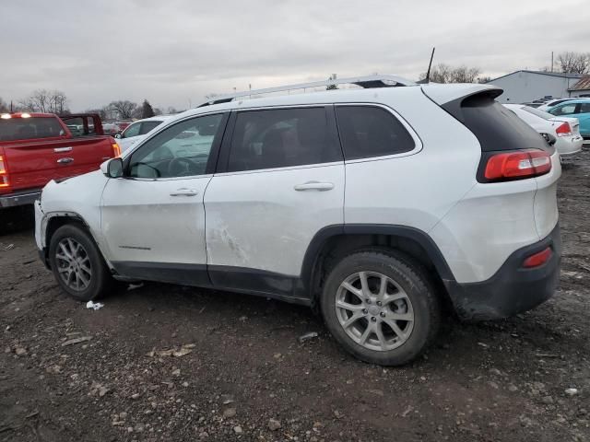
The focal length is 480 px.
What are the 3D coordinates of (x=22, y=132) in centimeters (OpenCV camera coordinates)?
(-442, -144, 773)

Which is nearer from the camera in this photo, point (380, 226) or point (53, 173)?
point (380, 226)

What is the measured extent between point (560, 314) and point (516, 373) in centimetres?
102

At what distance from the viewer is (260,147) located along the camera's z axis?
344 cm

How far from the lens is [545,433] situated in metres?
2.46

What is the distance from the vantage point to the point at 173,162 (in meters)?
3.87

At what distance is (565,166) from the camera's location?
41.2 feet

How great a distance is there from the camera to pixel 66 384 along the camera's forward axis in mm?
3160

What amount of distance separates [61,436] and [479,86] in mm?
3263

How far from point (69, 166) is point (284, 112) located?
16.3 ft

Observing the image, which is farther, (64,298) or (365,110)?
(64,298)

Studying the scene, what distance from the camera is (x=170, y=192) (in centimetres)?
370

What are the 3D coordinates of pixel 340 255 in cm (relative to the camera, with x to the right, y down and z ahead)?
(30, 23, 315)

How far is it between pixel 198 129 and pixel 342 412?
7.80 feet

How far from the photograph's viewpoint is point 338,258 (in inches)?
124

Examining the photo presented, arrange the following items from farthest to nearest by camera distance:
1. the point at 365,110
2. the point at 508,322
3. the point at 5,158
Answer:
the point at 5,158
the point at 508,322
the point at 365,110

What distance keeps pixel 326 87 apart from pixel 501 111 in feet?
3.96

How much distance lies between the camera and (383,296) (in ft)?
9.81

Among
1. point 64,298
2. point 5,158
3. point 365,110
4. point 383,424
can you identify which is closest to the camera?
point 383,424

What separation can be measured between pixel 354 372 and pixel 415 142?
1523 mm

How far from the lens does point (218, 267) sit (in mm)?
3596

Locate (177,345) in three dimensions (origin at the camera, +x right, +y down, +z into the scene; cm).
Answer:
(-89, 95, 360)
